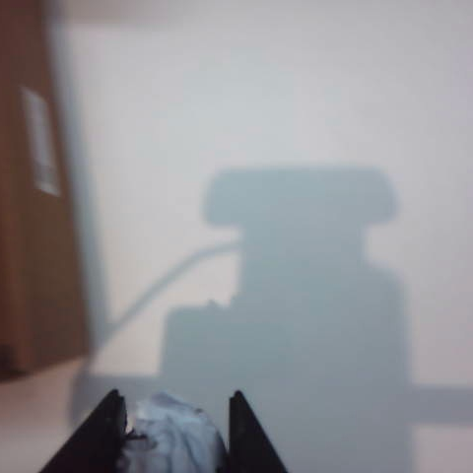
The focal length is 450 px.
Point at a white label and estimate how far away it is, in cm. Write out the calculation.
Pixel: (41, 137)
Opposite edges: (33, 91), (48, 193)
Apparent size = sqrt((48 - 33)^2 + (193 - 91)^2) = 103 px
Physical size ≈ 4.4 cm
Distance from the camera = focal length * physical size / apparent size = 450 * 4.4 / 103 = 19.2 cm
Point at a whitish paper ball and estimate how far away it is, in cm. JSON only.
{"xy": [170, 439], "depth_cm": 8.9}
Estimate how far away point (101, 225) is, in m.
0.214
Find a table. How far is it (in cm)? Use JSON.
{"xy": [313, 297], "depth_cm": 20.3}
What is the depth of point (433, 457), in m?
0.192
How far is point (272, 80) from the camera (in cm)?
21.4
